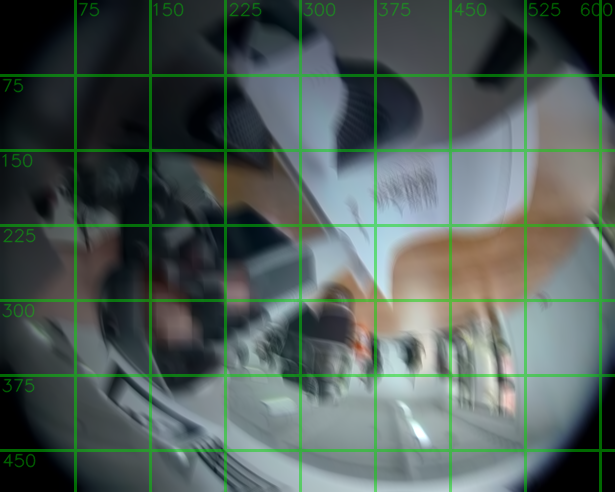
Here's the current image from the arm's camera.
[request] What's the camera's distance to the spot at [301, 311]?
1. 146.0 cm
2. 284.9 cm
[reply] 1
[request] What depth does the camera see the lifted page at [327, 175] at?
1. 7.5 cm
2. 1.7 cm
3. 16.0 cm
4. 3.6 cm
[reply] 3
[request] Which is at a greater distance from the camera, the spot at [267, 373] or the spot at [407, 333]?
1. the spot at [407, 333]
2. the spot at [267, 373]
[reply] 2
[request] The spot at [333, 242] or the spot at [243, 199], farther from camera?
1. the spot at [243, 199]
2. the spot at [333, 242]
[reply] 1
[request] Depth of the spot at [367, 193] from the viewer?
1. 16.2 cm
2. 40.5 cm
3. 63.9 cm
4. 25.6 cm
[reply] 1
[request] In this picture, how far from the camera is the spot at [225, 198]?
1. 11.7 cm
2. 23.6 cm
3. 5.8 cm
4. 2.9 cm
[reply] 2
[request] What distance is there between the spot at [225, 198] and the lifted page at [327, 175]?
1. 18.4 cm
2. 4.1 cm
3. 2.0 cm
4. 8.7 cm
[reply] 1
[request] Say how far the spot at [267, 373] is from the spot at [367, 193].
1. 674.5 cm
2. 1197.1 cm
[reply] 1
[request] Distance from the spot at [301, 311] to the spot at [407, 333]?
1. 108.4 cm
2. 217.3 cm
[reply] 1
